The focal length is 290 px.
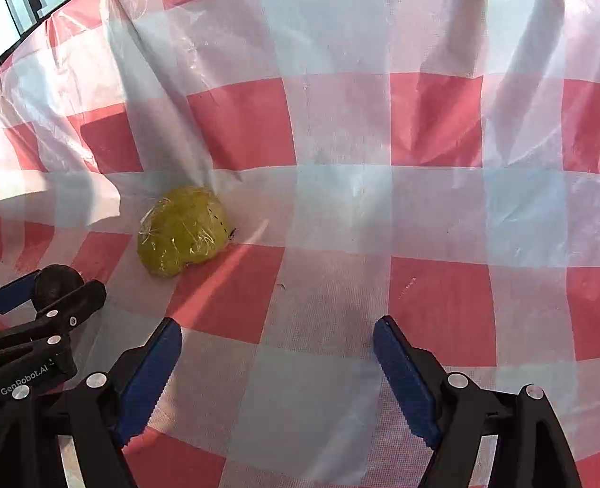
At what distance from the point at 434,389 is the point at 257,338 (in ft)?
0.276

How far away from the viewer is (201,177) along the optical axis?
0.184 metres

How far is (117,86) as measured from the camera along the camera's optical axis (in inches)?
5.30

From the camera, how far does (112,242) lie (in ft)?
0.602

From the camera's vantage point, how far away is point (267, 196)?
0.581 ft

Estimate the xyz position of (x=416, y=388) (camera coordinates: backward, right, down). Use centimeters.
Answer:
(-7.5, 3.6, 4.3)

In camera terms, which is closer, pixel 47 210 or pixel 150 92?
pixel 150 92

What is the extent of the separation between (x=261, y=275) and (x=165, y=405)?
0.084 m

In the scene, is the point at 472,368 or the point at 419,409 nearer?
the point at 419,409

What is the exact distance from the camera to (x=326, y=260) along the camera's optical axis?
15.1 centimetres

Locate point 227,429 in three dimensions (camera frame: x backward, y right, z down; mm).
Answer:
(-105, -30, 81)

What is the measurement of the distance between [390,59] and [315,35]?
0.038 meters

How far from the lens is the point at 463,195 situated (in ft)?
0.479

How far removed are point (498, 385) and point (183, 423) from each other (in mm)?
145

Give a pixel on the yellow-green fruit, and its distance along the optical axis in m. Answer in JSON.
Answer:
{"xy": [182, 230], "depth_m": 0.149}

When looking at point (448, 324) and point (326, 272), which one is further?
point (326, 272)

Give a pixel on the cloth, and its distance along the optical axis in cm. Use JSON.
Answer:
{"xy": [418, 144], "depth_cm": 14.8}

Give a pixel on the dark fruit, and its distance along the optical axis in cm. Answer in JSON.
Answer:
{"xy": [56, 286], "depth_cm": 13.7}

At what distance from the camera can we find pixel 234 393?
115 mm

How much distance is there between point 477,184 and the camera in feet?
0.468
